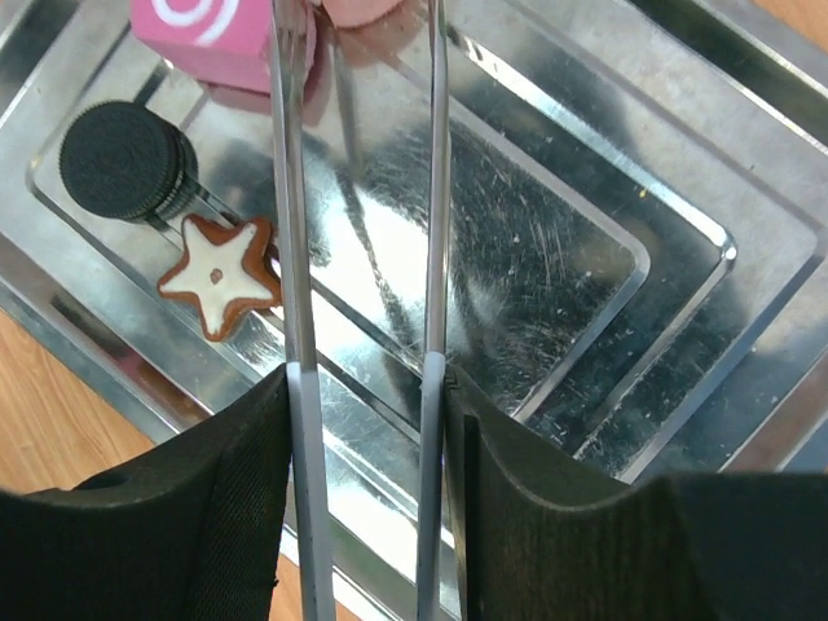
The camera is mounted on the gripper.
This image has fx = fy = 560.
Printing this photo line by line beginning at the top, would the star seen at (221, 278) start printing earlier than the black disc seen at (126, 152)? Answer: no
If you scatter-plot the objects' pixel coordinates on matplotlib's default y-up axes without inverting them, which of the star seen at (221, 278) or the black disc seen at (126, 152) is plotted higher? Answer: the star
